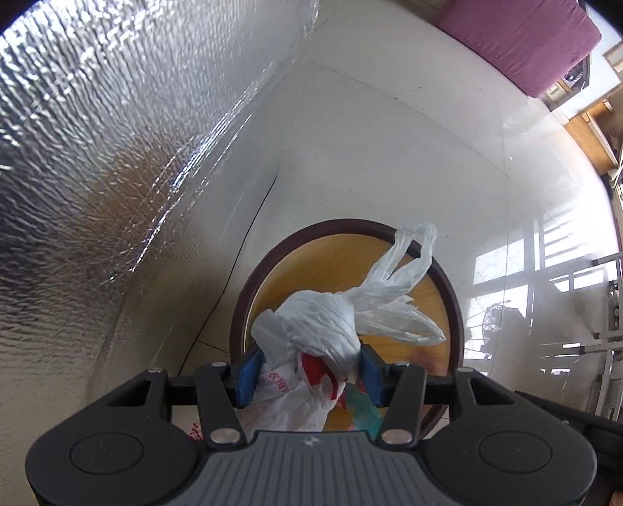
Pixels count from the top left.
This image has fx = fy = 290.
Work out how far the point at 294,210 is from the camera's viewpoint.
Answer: About 21.3 inches.
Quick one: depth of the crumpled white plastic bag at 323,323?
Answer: About 5.4 inches.
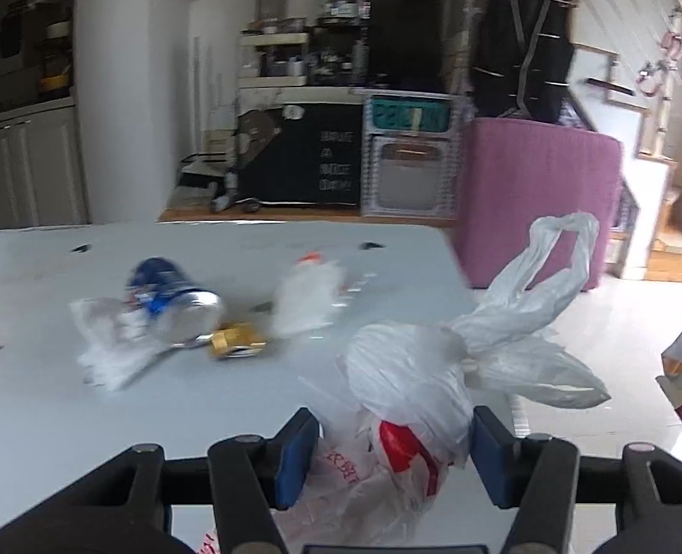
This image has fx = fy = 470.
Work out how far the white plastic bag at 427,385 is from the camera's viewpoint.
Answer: About 5.2 inches.
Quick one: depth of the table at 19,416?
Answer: About 11.6 inches.
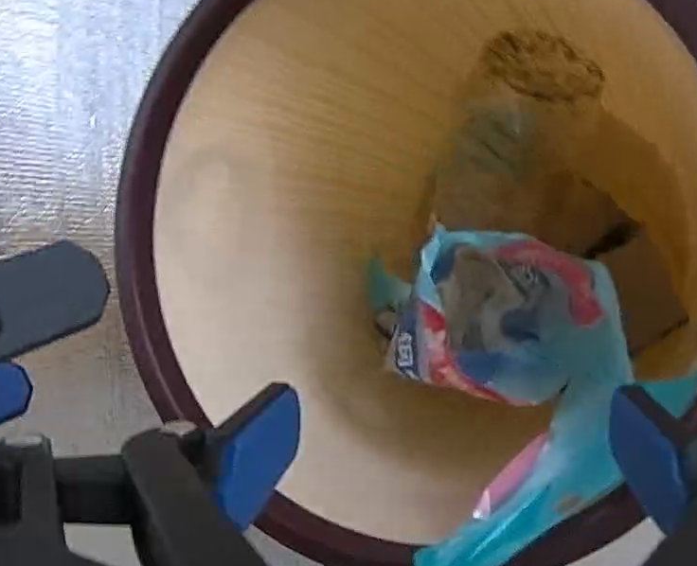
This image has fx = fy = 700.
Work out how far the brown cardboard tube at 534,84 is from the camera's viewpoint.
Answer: About 12.2 inches.
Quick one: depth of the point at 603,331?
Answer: About 10.0 inches.
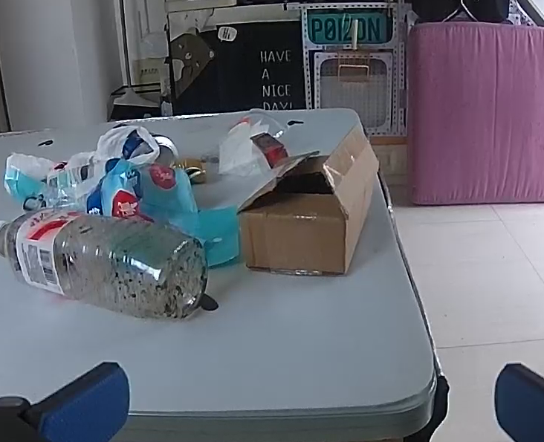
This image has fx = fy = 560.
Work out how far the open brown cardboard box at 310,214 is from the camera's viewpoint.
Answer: About 14.5 inches.
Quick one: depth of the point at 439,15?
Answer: About 80.4 inches.
